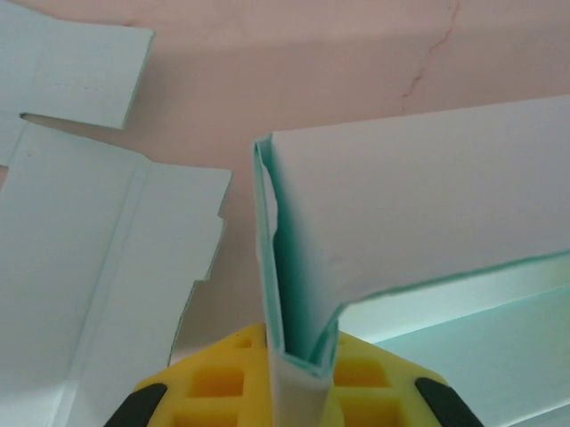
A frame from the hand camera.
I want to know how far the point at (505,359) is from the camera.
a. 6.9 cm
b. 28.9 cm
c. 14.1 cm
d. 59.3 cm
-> c
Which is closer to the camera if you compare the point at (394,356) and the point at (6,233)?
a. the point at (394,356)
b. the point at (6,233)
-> a
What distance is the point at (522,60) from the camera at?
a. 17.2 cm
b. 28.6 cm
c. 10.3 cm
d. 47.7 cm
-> a
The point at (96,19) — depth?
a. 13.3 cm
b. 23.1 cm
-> a
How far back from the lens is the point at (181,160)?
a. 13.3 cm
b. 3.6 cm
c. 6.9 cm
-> a
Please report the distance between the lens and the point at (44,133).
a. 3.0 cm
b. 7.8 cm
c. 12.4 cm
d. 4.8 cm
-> c
